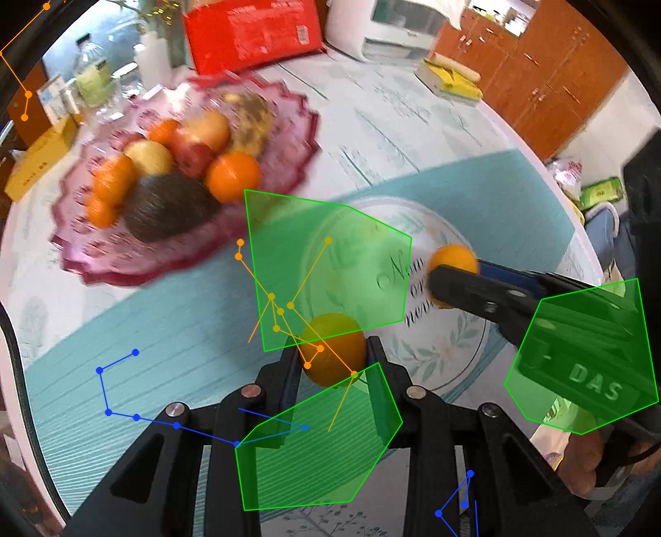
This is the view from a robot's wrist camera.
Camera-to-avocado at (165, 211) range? 0.155 m
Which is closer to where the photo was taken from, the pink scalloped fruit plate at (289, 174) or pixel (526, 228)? the pink scalloped fruit plate at (289, 174)
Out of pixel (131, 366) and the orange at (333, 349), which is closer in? the orange at (333, 349)
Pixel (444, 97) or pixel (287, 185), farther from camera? pixel (444, 97)
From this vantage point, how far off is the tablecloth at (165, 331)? 0.177 m
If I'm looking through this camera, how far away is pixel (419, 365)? 0.203 m
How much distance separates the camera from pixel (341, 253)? 0.228 m
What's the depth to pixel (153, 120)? 0.209 m
